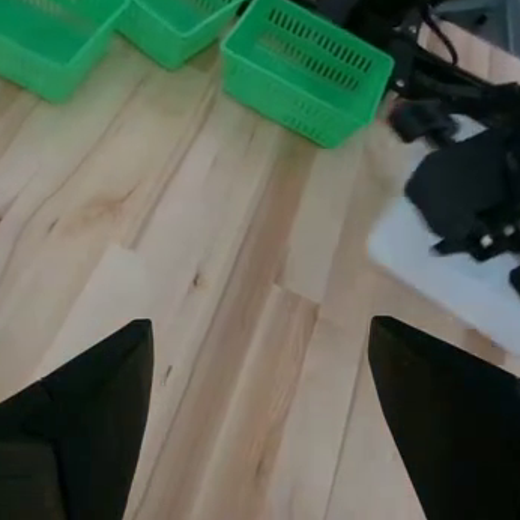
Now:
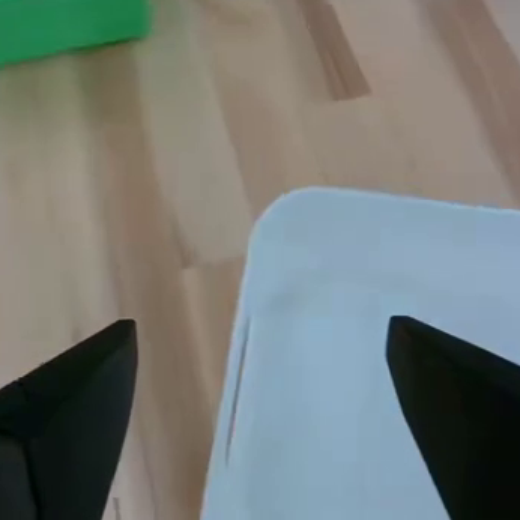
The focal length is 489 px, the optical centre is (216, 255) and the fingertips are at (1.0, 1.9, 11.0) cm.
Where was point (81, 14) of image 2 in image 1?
[311, 117]
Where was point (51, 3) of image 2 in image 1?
[302, 103]
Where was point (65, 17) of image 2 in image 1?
[301, 112]
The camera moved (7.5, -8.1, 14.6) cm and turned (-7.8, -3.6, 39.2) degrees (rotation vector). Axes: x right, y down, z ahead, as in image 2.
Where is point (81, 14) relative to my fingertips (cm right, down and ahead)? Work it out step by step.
In image 1: (311, 117)
Lens distortion: small
Corrected for the turn = (311, 117) rotated by (7.8, 3.6, -39.2) degrees = (208, 3)
Disparity in x = 208 - 81 = 127 px
Pixels from centre = 208 - 216 = -8 px
Depth = (focal length * move right - pixels from centre * move ahead) / disparity = (489 * 7.5 - (-8) * 14.6) / 127 = (3667.5 - (-116.8)) / 127 = 3784.3 / 127 = 29.8 cm
Right of the camera: about -8.3 cm
Down from the camera: about -14.9 cm
From the fingertips = (right, down, depth) - fingertips = (-8.3, -14.9, 29.8) - (1.0, 1.9, 11.0) = (-9.3, -16.8, 18.8) cm
If I closed now, would that point be between the fingertips? no
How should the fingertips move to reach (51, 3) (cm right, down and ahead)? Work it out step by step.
In image 1: (302, 103)
Lens distortion: small
Corrected for the turn = (302, 103) rotated by (7.8, 3.6, -39.2) degrees = (191, -2)
Disparity in x = 191 - 51 = 140 px
Pixels from centre = 191 - 216 = -25 px
Depth = (focal length * move right - pixels from centre * move ahead) / disparity = (489 * 7.5 - (-25) * 14.6) / 140 = (3667.5 - (-365)) / 140 = 4032.5 / 140 = 28.8 cm
Right of the camera: about -9.8 cm
Down from the camera: about -15.0 cm
From the fingertips = (right, down, depth) - fingertips = (-9.8, -15.0, 28.8) - (1.0, 1.9, 11.0) = (-10.8, -16.9, 17.8) cm
If I closed now, would that point be between the fingertips? no
